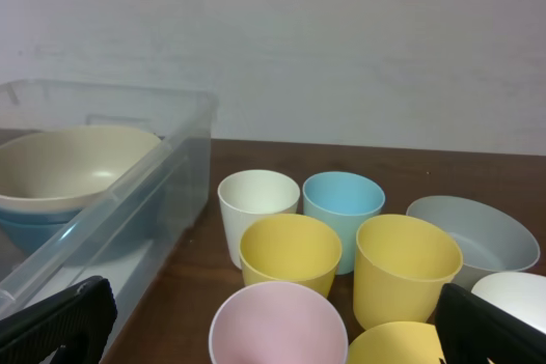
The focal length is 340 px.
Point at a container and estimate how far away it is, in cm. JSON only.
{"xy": [167, 198], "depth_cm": 30.2}
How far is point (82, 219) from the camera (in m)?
0.175
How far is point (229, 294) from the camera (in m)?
0.313
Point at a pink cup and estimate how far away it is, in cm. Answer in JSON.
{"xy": [278, 332], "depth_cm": 23.0}
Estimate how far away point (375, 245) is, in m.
0.292
